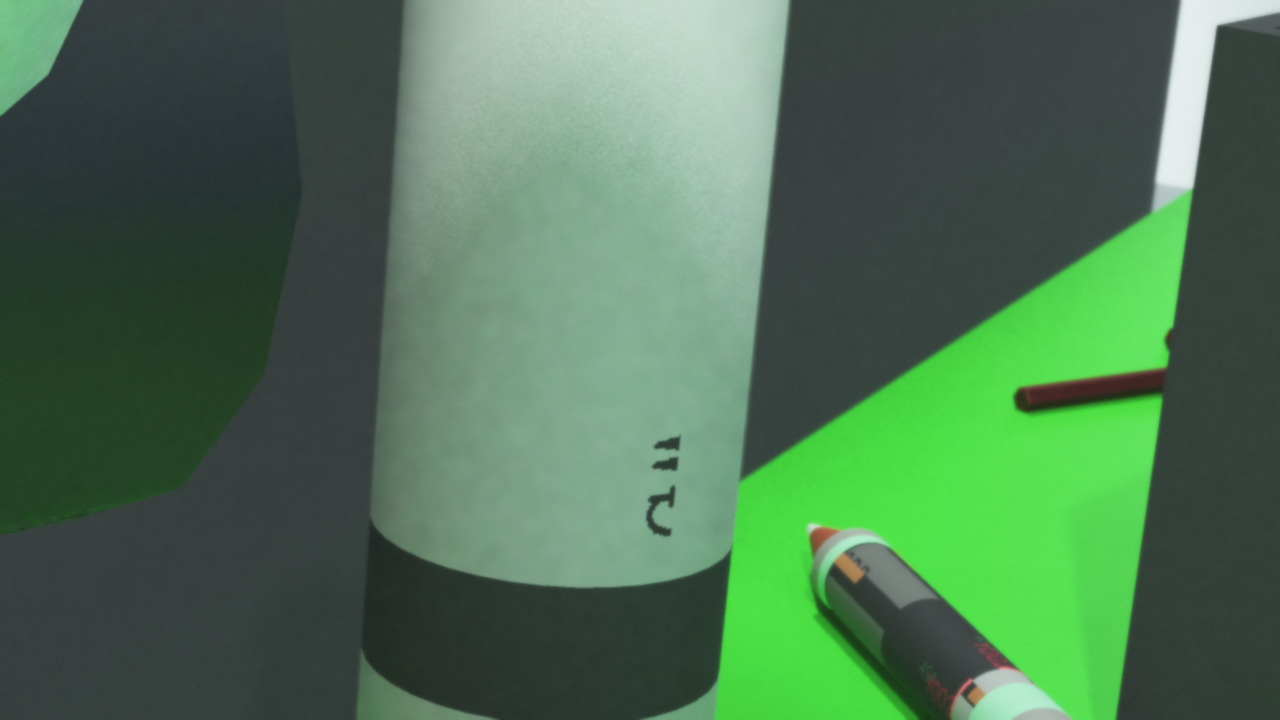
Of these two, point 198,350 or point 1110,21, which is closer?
point 198,350

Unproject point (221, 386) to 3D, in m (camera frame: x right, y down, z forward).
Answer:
(-0.028, 0.002, 0.192)

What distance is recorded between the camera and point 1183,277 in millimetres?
413

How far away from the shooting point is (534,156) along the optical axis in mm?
375

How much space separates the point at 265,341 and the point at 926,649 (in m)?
0.277

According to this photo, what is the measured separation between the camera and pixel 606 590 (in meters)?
0.392

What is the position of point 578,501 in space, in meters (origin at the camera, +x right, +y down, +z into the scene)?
(-0.008, 0.019, 0.387)

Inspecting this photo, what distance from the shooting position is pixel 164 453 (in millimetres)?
196

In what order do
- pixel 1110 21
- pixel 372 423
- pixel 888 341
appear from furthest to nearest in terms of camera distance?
1. pixel 1110 21
2. pixel 888 341
3. pixel 372 423

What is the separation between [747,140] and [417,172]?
0.045 metres

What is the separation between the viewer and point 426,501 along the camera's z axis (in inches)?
15.51

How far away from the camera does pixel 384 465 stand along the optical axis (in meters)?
0.402

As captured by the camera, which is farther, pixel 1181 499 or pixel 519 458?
pixel 1181 499

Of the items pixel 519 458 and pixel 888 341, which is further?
pixel 888 341

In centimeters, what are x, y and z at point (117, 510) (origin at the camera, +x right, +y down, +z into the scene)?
(-11.2, 3.2, 61.1)

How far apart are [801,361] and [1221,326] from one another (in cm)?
58.5

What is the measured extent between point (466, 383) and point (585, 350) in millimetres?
17

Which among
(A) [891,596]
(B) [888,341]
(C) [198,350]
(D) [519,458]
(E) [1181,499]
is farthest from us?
(B) [888,341]

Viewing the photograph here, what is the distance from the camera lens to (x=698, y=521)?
398 millimetres

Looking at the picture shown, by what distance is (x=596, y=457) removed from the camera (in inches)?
15.19

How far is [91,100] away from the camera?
0.176 metres

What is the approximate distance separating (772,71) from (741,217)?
0.067 feet

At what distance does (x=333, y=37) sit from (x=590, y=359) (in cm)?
29.1
